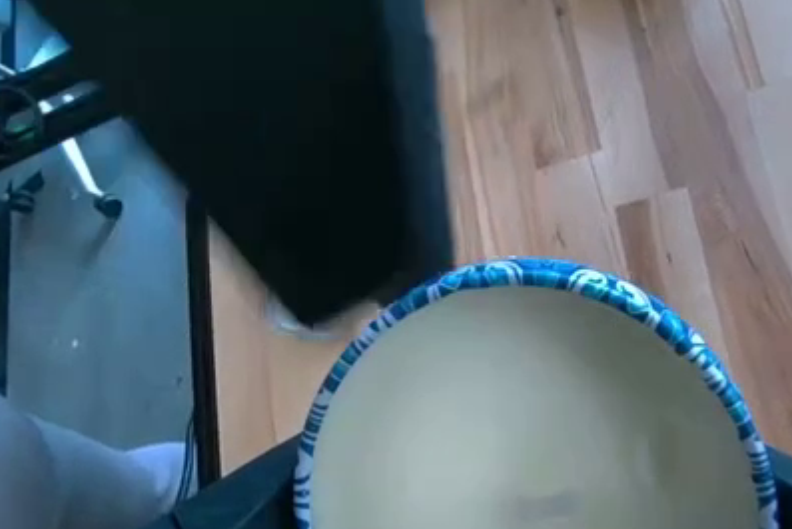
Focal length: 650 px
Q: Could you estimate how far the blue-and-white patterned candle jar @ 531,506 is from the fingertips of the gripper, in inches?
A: ~0.8 in
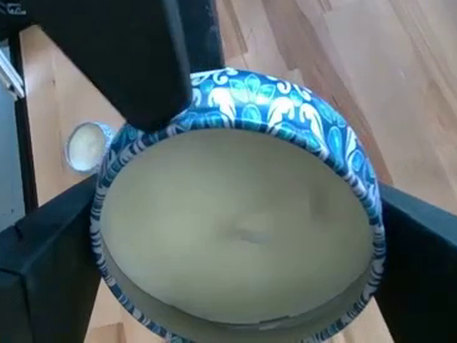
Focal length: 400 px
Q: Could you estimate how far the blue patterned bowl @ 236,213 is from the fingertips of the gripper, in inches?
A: ~0.6 in
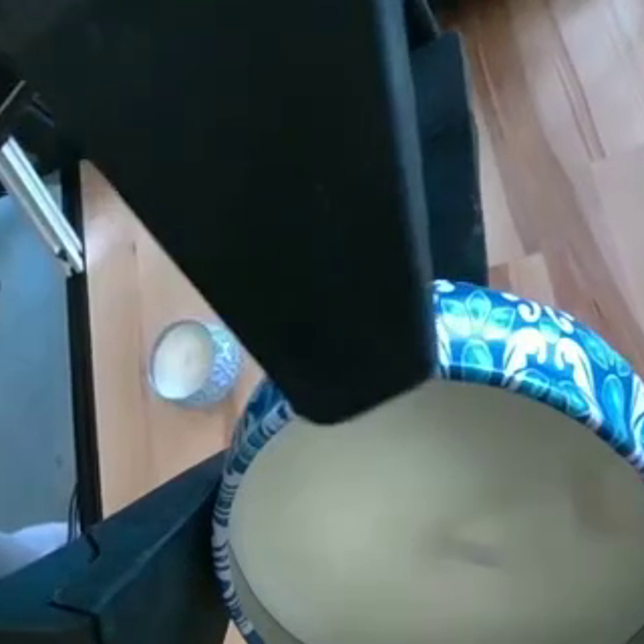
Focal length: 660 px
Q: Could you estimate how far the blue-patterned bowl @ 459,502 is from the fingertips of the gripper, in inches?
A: ~0.3 in
